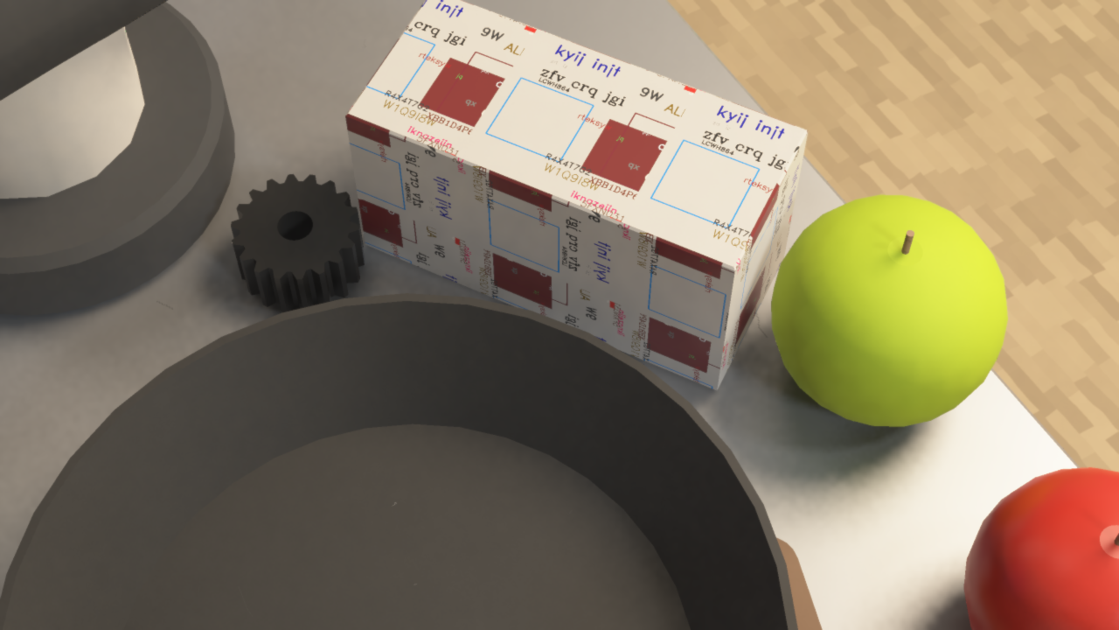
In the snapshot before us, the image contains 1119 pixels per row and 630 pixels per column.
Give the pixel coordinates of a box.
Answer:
[574, 185]

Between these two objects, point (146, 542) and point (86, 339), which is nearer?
point (146, 542)

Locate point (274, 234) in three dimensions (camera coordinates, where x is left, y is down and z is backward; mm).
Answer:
(101, -28, -654)

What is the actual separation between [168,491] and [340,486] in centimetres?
5.7

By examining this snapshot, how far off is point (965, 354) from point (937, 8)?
4.349 feet

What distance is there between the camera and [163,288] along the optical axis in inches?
26.35

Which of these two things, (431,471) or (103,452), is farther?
(431,471)

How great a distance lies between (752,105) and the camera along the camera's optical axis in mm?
714

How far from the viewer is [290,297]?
659 mm

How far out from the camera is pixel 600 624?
0.595 metres

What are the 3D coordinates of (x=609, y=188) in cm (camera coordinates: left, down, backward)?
(-1.6, -4.1, -59.7)

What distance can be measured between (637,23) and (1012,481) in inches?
9.36

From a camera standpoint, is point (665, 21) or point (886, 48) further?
point (886, 48)

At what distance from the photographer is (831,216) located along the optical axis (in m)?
0.613

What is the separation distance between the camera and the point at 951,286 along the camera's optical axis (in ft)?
1.930

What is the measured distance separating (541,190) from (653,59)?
5.86 inches

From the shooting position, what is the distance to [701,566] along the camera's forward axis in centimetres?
59.1

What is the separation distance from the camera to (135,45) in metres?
0.684
